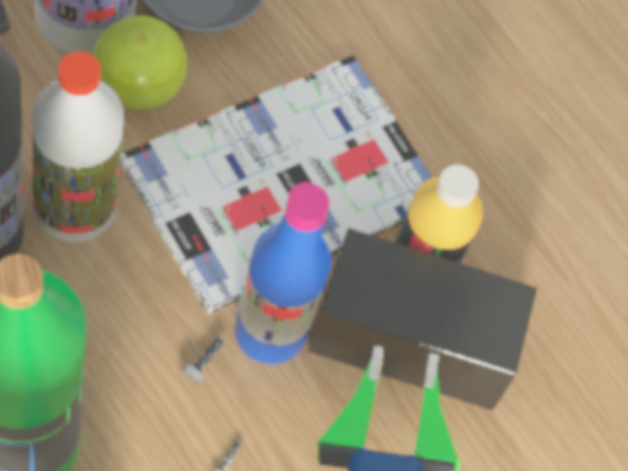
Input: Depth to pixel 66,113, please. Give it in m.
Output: Maybe 1.3 metres.
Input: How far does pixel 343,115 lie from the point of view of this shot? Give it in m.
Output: 1.5 metres from the camera.
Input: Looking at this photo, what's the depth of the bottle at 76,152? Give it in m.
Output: About 1.3 metres from the camera.
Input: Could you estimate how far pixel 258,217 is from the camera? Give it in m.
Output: 1.5 metres from the camera.
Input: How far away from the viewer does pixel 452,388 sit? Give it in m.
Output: Depth: 1.4 metres.
